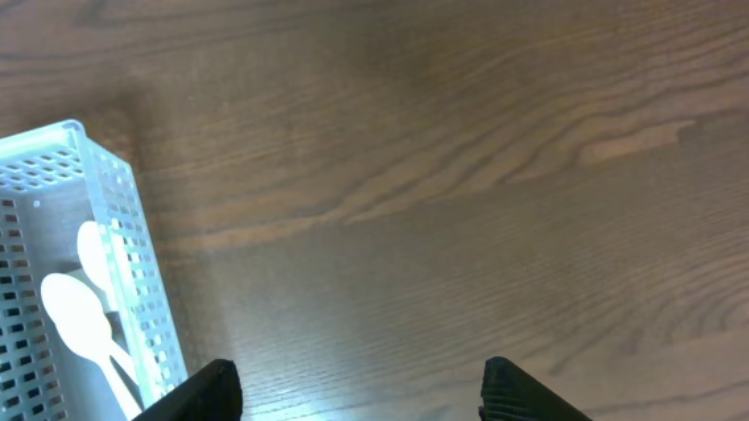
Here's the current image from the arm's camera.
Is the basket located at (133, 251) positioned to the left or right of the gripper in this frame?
Left, I think.
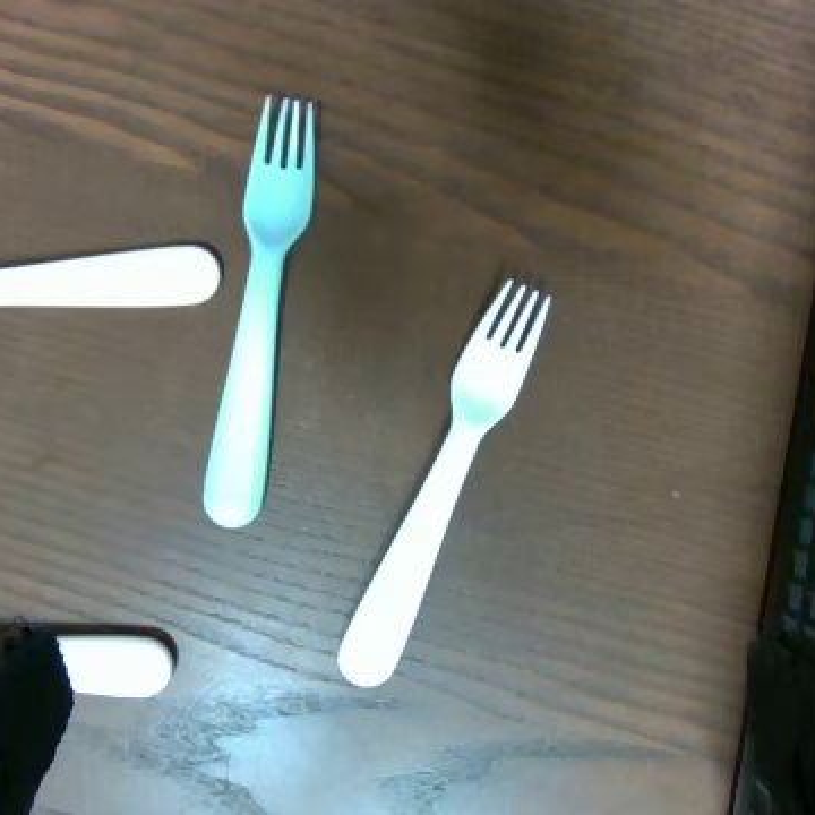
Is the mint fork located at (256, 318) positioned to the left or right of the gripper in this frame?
Left, I think.
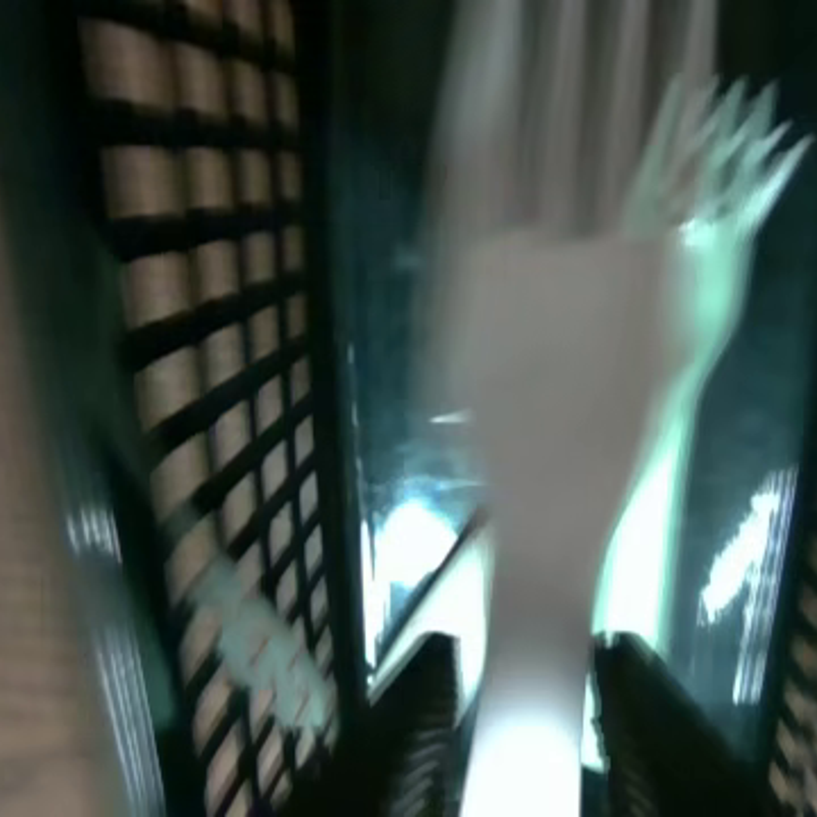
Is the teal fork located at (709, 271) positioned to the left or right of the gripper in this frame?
Right, I think.
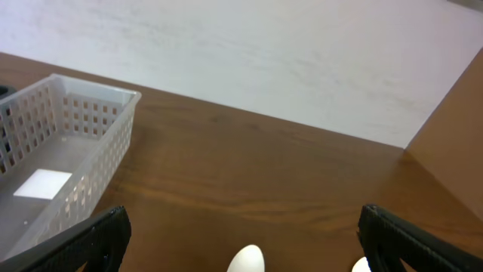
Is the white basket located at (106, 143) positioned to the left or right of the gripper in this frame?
Left, I think.
